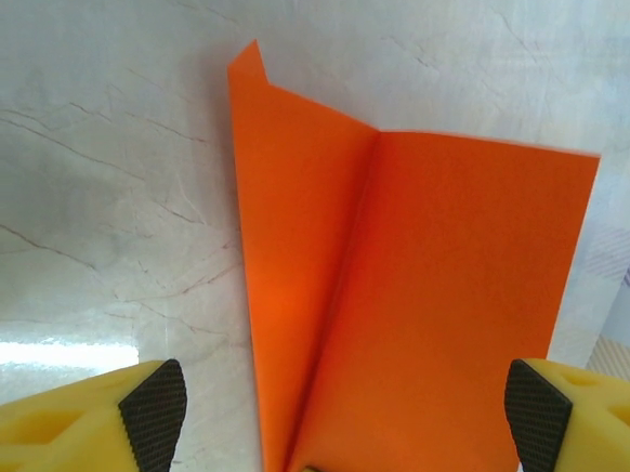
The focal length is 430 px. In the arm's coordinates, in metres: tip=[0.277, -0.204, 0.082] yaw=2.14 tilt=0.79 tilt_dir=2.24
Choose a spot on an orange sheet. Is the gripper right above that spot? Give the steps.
Orange sheet: at (407, 254)
Spot straight below the gripper: (198, 278)
Gap right in the image: about 0.070 m
Gap up in the image: about -0.006 m, after correcting for the viewing angle (in raw pixels, the point is above the landing spot)
Image right, in the arm's axes = (cos(yaw), sin(yaw)) = (cos(2.14), sin(2.14)) = (-0.539, 0.842)
Image up, in the arm's axes = (-sin(yaw), cos(yaw)) = (-0.842, -0.539)
Move = gap right * image right + gap up * image up = 0.070 * (-0.539, 0.842) + (-0.006) * (-0.842, -0.539) = (-0.033, 0.062) m
New position = tip + move = (0.277, -0.204) + (-0.033, 0.062) = (0.244, -0.142) m
Distance to move = sqrt((-0.033)^2 + 0.062^2) = 0.070 m
Lined up (within 0.02 m)? 0.070 >= 0.02, so no
